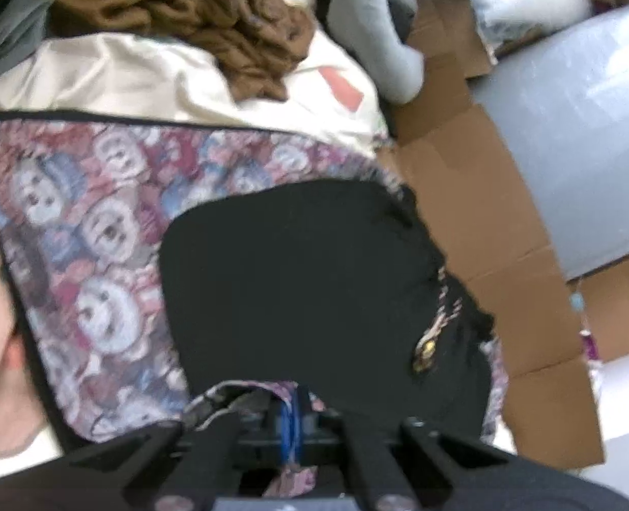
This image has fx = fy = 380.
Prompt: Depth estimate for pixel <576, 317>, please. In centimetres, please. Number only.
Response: 54.0

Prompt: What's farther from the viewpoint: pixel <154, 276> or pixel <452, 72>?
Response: pixel <452, 72>

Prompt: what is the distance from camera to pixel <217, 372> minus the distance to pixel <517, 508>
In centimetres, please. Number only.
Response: 14.9

